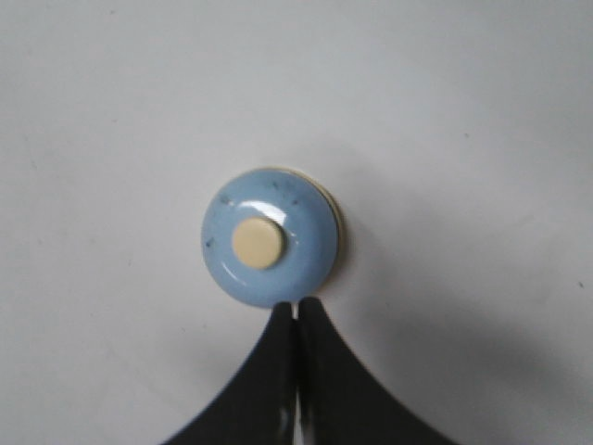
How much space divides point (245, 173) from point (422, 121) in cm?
8.7

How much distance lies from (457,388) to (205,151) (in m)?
0.162

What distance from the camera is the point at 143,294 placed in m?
0.223

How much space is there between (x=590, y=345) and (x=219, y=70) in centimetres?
21.3

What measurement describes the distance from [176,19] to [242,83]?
1.84 inches

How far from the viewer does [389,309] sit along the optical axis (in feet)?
0.700

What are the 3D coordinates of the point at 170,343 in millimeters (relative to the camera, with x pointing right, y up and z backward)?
(-60, -64, -222)

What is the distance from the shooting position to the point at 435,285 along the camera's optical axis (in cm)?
21.1

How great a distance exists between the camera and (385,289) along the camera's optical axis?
0.213m

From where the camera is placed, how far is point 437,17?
21.2 centimetres

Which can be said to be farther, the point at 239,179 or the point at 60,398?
the point at 60,398

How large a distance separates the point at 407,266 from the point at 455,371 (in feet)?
0.171

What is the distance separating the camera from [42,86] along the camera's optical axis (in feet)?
0.754

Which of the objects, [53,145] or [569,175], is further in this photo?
[53,145]

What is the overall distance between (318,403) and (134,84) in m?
0.197

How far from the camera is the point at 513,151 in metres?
0.208

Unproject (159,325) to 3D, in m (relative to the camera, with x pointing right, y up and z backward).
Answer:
(-0.065, -0.055, -0.222)

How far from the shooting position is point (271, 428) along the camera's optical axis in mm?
64

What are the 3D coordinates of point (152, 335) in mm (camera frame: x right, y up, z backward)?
(-68, -60, -223)

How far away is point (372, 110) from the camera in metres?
0.214

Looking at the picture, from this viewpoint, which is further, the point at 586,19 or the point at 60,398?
the point at 60,398
